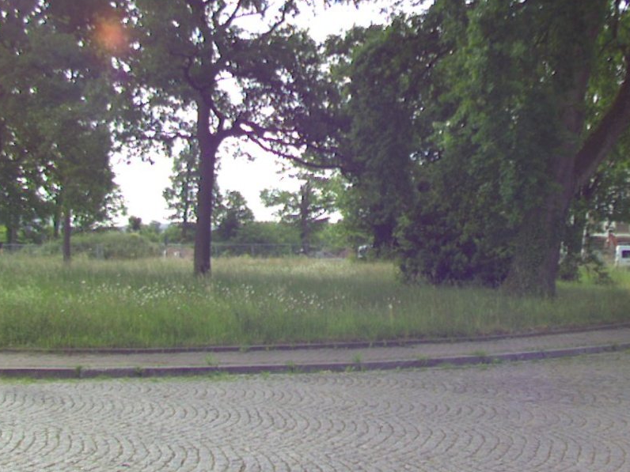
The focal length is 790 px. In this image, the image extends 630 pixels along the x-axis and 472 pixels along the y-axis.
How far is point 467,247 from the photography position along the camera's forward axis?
92.6ft

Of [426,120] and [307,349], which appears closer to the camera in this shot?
[307,349]

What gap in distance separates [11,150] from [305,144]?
2243cm

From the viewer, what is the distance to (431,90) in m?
20.4

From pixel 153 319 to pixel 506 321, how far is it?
21.8ft

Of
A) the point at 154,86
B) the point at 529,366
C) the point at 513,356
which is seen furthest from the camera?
the point at 154,86

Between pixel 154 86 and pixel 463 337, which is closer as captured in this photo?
pixel 463 337

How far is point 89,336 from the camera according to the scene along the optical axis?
11.6 meters

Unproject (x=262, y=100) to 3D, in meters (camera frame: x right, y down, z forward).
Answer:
(-1.80, -4.49, 26.84)

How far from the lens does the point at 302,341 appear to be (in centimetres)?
1205

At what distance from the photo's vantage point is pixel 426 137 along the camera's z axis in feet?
67.7

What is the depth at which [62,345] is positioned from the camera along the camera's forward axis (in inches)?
442

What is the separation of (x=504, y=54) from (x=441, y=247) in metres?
15.3

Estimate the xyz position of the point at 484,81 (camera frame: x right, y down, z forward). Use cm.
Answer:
(268, -236, 1249)

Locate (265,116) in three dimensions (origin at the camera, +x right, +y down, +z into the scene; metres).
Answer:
(-2.04, -4.80, 32.52)

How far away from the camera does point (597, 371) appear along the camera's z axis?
10.4 metres

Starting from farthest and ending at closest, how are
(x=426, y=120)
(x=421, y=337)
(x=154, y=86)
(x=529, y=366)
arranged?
(x=154, y=86), (x=426, y=120), (x=421, y=337), (x=529, y=366)

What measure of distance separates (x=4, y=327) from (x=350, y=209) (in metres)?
40.1

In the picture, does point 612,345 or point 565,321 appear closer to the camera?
point 612,345

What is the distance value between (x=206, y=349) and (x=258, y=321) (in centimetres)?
117

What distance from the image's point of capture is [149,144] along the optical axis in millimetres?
30921

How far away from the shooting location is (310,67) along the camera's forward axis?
29.0m

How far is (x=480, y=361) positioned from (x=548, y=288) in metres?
8.90
